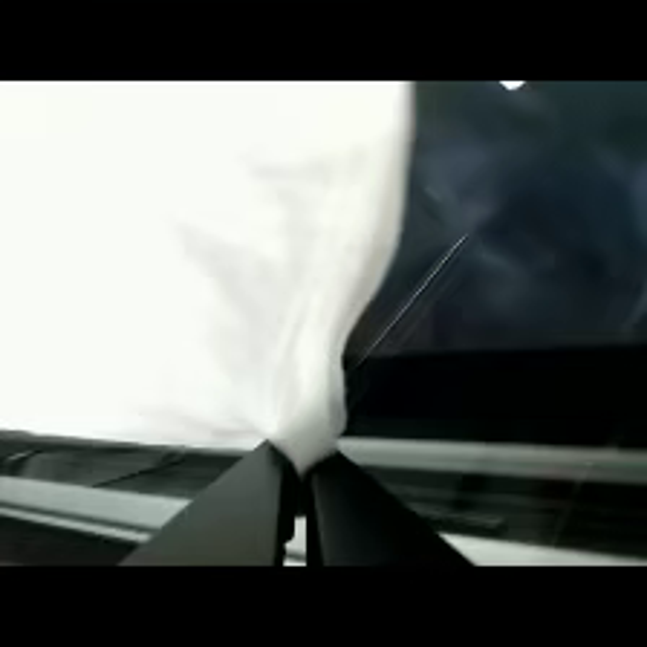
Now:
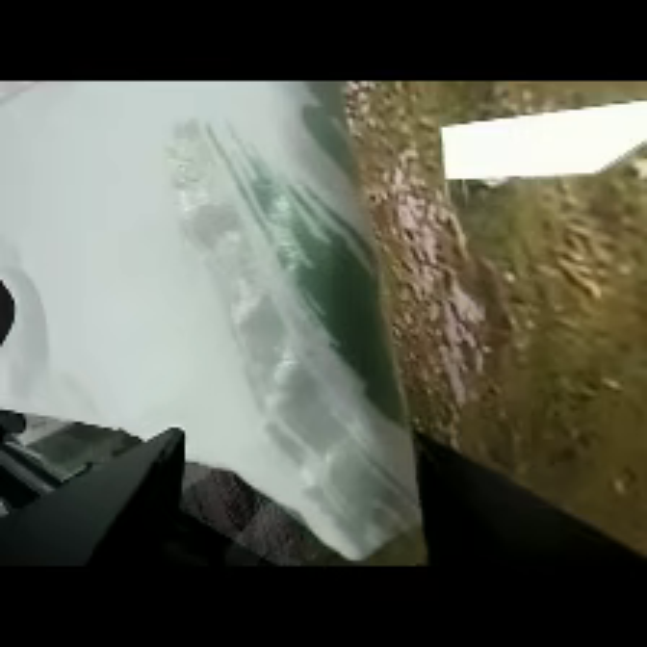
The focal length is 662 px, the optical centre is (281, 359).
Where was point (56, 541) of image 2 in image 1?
on the gripper
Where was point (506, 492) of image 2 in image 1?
on the gripper
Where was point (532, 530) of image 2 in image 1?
on the gripper
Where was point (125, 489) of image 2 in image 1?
on the gripper
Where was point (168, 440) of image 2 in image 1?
on the gripper
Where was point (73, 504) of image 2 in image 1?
on the gripper
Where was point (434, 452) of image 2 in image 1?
on the gripper
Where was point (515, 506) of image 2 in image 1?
on the gripper
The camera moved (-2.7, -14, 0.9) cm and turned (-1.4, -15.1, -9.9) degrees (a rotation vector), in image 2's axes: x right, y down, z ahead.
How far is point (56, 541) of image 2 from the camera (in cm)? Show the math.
In image 1: it moves with the camera, so can't triangulate
Estimated depth ≈ 13.1 cm
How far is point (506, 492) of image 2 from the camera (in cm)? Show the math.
In image 1: it moves with the camera, so can't triangulate
Estimated depth ≈ 15.1 cm
